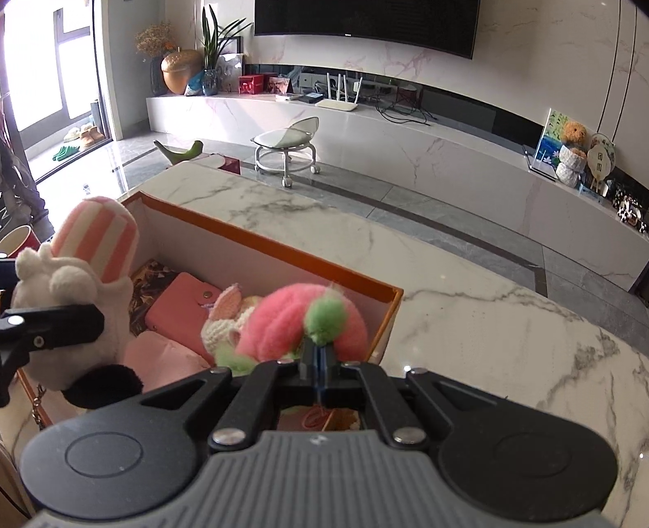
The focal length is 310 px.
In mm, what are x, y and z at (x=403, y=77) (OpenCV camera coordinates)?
(402, -954, 1332)

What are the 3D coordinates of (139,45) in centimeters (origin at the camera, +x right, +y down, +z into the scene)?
(-135.8, -164.0, 152.9)

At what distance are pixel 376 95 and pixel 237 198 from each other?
1271 mm

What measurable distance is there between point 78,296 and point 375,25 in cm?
156.6

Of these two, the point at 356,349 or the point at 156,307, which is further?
the point at 156,307

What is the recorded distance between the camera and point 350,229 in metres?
0.454

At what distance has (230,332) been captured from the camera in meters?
0.214

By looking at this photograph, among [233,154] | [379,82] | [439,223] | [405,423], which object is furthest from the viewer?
[233,154]

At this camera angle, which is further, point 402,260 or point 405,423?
point 402,260

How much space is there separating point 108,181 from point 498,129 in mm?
2205

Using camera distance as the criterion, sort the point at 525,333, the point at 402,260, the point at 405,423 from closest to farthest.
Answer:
the point at 405,423, the point at 525,333, the point at 402,260

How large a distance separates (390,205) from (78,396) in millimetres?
1307

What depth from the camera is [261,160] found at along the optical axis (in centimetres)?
147.6

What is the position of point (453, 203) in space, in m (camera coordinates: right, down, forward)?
(0.606, -0.288, 1.343)

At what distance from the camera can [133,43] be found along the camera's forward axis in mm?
1614

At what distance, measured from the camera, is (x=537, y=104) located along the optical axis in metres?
1.050

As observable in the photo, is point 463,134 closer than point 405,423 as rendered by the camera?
No

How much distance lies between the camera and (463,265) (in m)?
0.413

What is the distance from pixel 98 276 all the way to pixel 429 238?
3.773 ft

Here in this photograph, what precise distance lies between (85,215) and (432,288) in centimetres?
36.6

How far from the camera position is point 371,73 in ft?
4.567

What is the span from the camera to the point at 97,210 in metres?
0.130

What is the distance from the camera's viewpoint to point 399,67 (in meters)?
1.299
